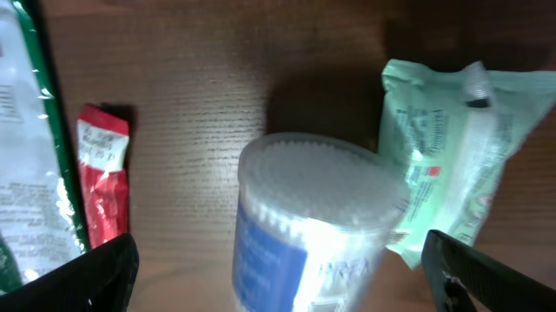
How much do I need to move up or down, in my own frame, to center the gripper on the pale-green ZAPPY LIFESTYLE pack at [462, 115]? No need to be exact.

In the wrist camera image, the vertical offset of the pale-green ZAPPY LIFESTYLE pack at [462, 115] from the gripper's pointing line is 3 centimeters up.

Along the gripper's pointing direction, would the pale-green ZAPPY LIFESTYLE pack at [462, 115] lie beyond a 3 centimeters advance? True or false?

True.

